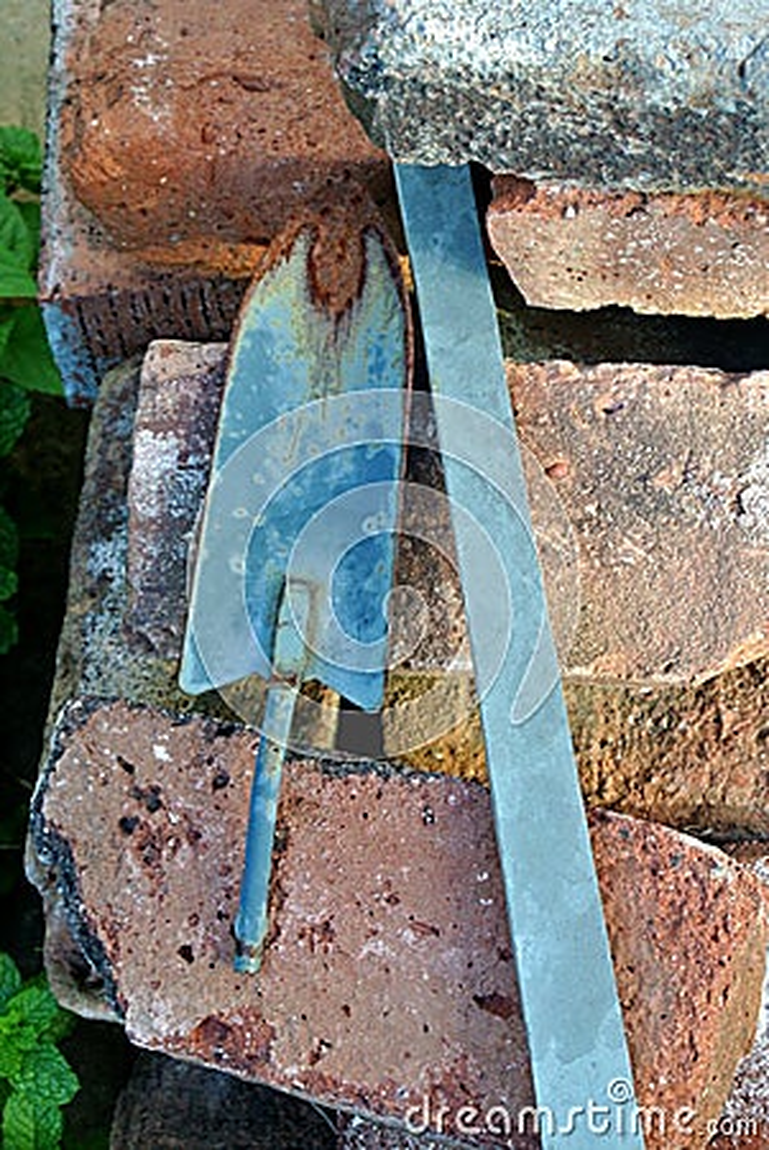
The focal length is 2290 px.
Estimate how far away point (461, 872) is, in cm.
68.4
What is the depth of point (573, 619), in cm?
70.8
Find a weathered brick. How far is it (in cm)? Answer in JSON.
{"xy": [169, 484], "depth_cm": 73.3}
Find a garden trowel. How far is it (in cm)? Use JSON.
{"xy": [302, 502], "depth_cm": 72.2}
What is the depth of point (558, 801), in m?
0.68
